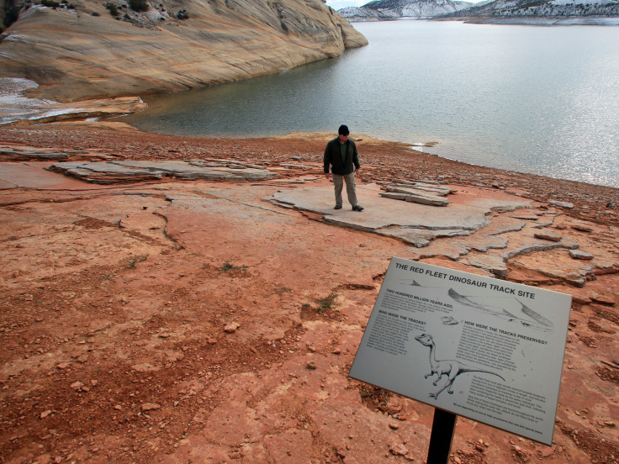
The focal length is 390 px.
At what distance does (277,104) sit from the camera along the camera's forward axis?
32348 mm

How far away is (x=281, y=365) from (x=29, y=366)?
2.27 meters

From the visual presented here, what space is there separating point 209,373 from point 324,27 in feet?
217

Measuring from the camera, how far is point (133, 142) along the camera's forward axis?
710 inches

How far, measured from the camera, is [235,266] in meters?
5.75

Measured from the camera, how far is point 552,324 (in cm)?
249

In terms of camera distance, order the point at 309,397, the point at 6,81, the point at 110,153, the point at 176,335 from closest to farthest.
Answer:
1. the point at 309,397
2. the point at 176,335
3. the point at 110,153
4. the point at 6,81

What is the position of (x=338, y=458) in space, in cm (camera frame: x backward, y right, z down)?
(-310, 24, 178)

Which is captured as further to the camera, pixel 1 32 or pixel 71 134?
pixel 1 32

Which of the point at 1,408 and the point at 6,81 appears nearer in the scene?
the point at 1,408

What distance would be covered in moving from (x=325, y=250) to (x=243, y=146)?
1421cm

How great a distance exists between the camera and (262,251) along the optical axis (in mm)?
6226

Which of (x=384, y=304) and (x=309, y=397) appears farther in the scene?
(x=309, y=397)

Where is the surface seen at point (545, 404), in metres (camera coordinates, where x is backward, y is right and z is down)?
(-2.31, 1.43, 1.05)

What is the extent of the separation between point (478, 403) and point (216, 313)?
10.4 ft

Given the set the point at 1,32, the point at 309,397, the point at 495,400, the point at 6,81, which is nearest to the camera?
the point at 495,400

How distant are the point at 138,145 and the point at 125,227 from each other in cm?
1144

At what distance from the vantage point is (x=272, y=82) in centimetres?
4192

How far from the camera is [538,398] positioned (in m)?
2.33

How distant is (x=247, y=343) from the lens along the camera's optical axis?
14.1ft

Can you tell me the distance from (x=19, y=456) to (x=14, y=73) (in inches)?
1487

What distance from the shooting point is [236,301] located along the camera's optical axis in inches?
196

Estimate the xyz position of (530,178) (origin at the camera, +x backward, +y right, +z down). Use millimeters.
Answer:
(-14891, 8688, -2097)
